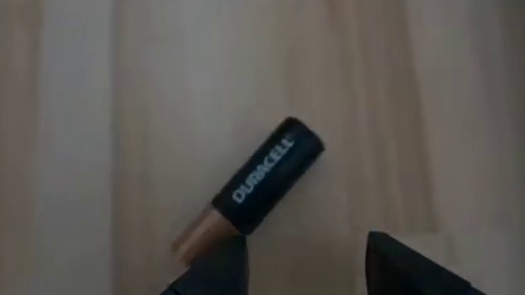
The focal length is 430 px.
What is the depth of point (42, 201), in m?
0.125
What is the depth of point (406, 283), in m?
0.077
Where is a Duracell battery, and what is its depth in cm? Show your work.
Position in the image: (263, 179)
Edge pixels: (195, 257), (309, 129)
Size in pixels = √((309 - 195)² + (257 - 129)²) = 171 px
True size ≈ 4.6 cm
Depth = focal length · true size / size in pixels = 430 · 4.6 / 171 = 11.6 cm
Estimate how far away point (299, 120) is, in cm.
11.6
